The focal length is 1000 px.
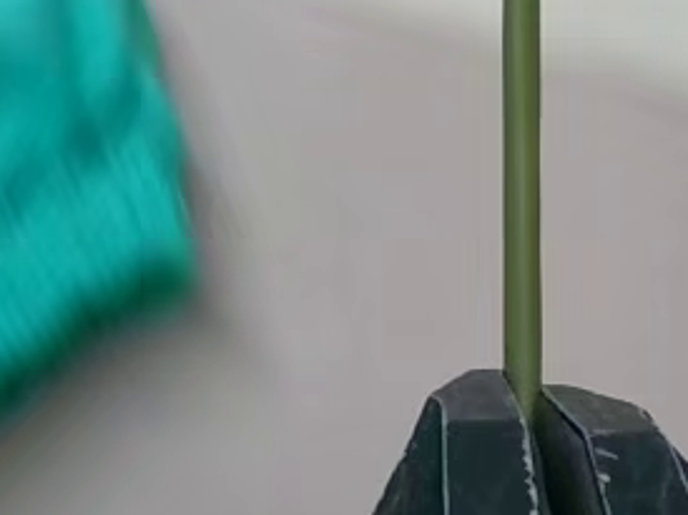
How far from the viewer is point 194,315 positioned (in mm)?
187

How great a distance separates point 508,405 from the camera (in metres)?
0.081

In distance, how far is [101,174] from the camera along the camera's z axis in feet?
0.612

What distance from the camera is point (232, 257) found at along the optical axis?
197 millimetres

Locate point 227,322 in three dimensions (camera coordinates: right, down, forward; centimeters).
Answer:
(-2.1, 1.2, 18.7)

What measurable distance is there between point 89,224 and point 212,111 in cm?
5.1

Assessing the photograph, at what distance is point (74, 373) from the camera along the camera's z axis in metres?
0.175

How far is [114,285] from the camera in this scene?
7.05 inches

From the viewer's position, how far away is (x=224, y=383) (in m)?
0.178

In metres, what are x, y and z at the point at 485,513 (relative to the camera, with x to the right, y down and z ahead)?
(0.010, 0.018, 0.067)

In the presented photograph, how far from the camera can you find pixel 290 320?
0.189 metres

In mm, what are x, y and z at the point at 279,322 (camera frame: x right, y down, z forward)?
(-12, 12, 188)

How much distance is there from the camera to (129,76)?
0.198 metres
